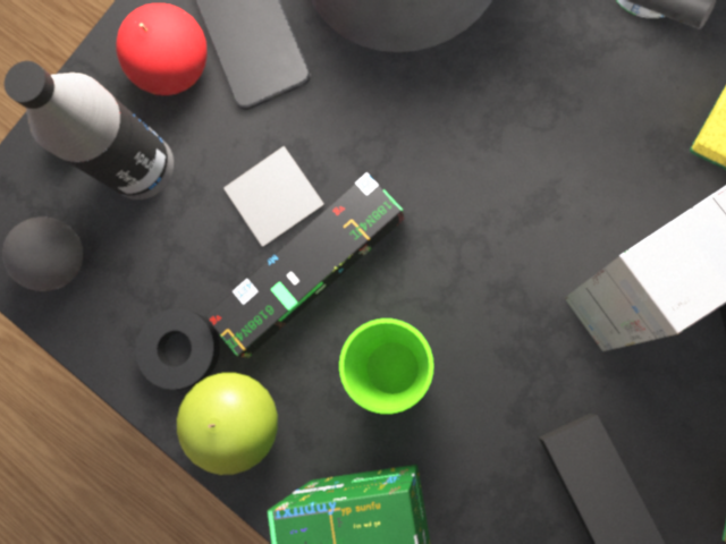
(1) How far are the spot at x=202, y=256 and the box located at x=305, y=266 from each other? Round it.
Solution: 11 cm
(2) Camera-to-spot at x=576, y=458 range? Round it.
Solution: 57 cm
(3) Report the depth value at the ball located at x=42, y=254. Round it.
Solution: 62 cm
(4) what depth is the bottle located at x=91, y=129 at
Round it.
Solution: 54 cm
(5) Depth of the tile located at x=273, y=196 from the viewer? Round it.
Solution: 67 cm
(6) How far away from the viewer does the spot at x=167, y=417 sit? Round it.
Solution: 65 cm
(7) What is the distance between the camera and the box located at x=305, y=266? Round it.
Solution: 62 cm
